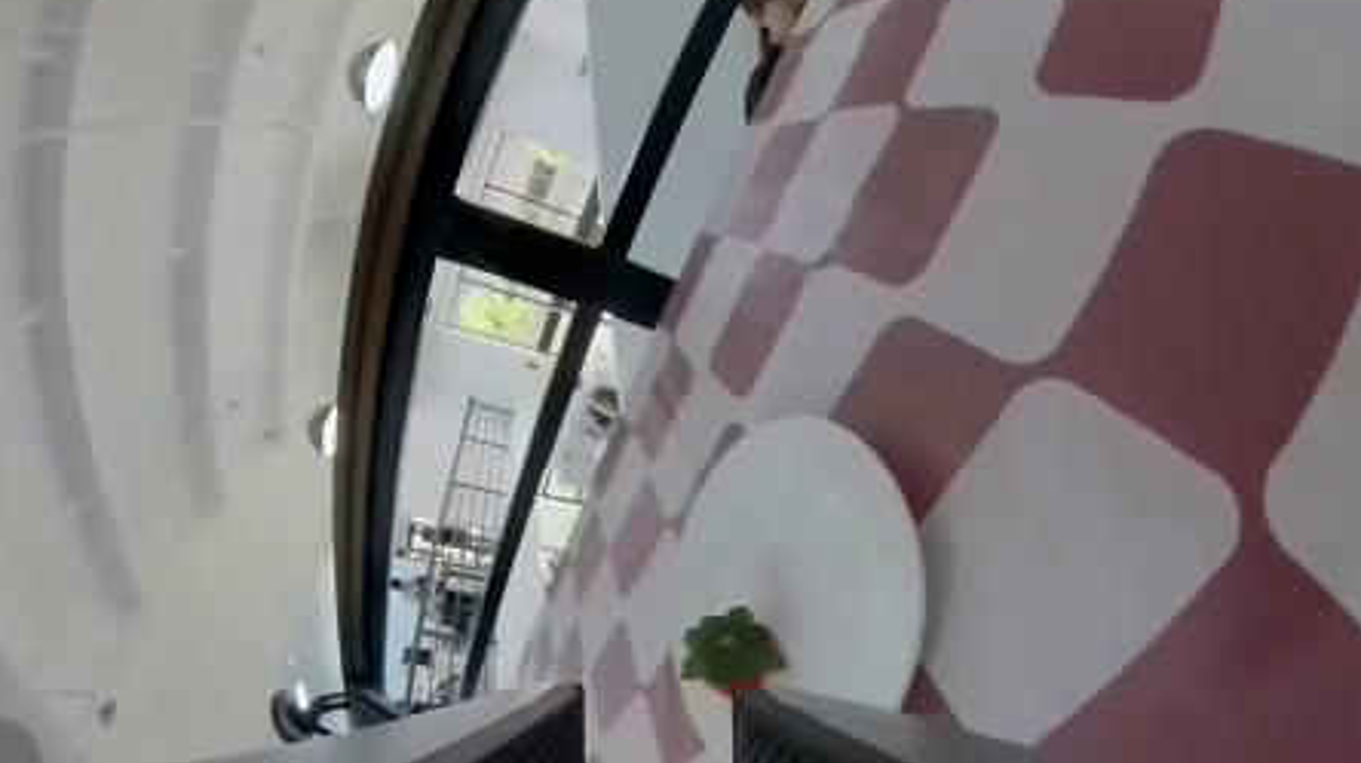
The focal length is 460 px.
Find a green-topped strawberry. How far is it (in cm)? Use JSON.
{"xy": [734, 648], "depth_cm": 16.7}
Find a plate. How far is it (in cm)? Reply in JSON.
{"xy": [826, 550], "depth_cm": 17.4}
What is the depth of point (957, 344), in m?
0.138
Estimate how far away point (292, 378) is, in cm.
432.6
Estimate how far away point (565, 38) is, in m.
3.873
